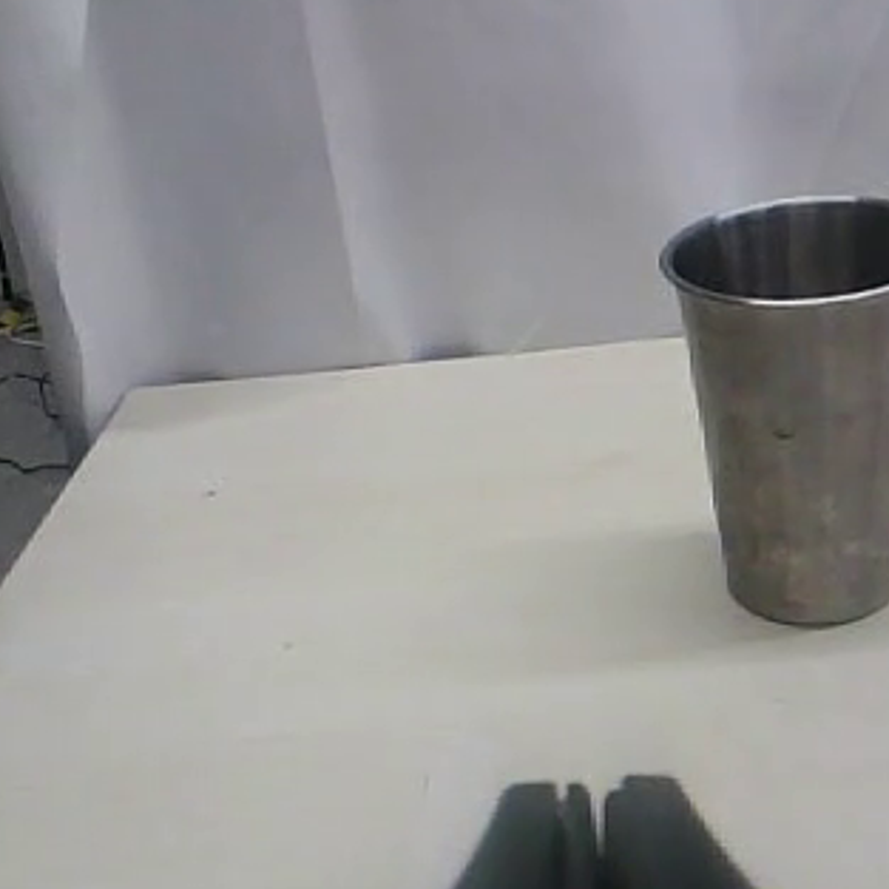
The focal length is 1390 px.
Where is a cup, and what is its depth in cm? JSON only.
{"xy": [810, 413], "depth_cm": 42.1}
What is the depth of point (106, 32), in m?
0.622
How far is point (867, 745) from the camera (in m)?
0.413
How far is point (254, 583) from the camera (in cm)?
52.9
